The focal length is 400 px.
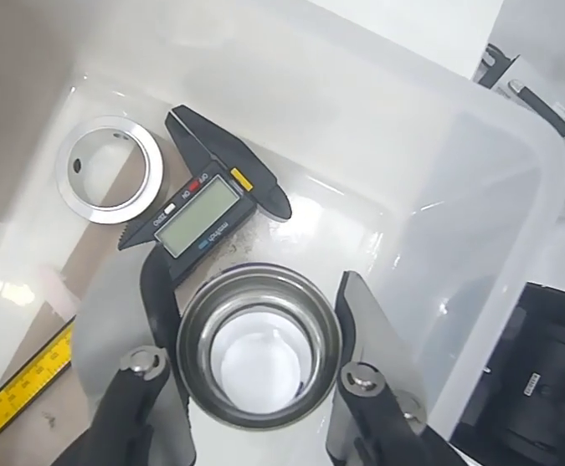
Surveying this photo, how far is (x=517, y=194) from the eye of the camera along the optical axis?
0.12 m

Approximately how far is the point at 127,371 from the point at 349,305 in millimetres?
63

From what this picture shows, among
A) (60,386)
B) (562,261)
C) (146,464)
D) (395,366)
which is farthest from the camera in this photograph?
(562,261)

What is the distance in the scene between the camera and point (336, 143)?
0.18 meters

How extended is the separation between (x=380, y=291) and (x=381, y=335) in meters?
0.10

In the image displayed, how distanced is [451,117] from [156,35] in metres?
0.11

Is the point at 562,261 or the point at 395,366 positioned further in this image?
the point at 562,261

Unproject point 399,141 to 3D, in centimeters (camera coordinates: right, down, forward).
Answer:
(4.1, -3.2, 14.7)

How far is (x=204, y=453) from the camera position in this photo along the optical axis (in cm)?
18.7

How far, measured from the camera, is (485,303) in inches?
4.31

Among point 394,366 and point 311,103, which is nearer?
point 394,366

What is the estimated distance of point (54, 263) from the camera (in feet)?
0.62

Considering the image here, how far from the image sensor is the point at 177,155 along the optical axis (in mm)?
199

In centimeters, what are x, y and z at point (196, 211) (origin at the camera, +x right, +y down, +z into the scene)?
(-3.9, -1.0, 18.0)

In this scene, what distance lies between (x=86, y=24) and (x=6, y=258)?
0.379 ft

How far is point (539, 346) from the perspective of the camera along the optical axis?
675 mm

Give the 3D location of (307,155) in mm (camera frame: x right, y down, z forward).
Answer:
(12, -37, 202)

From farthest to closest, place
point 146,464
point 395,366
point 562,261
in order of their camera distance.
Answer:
point 562,261
point 395,366
point 146,464

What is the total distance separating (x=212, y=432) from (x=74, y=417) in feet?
0.23

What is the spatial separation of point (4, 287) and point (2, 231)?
0.092ft

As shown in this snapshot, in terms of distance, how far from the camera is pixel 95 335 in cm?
10.0

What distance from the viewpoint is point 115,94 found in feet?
0.66

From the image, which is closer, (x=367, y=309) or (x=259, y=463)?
(x=367, y=309)
